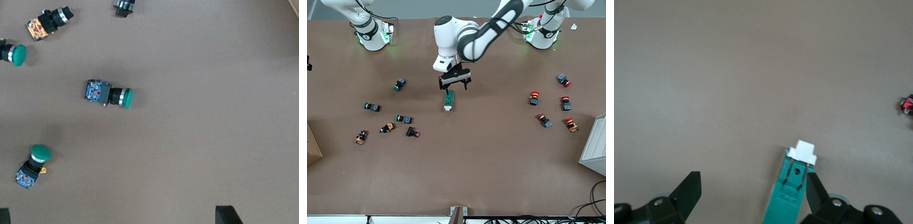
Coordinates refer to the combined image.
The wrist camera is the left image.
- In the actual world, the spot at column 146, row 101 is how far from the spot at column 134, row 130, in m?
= 0.058
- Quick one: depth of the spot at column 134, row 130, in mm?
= 641
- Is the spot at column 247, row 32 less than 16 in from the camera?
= No.
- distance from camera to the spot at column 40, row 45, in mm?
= 596
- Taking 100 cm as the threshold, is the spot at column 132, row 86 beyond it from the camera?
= No.
